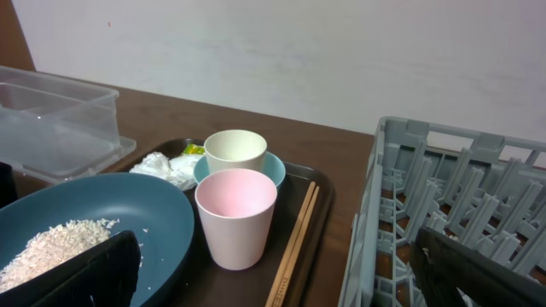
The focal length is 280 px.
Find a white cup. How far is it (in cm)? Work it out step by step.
Location: (235, 147)
Edges: (206, 152), (265, 149)
Size in the image = sqrt((265 - 206)^2 + (152 - 149)^2) = 59 px
True size: about 7.0 cm
Depth = focal length * true size / size in the image = 280 * 7.0 / 59 = 33.2 cm
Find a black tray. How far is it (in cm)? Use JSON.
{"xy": [209, 286], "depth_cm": 26.6}
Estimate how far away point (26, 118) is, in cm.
36.1
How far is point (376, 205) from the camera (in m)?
0.232
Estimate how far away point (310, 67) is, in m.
0.583
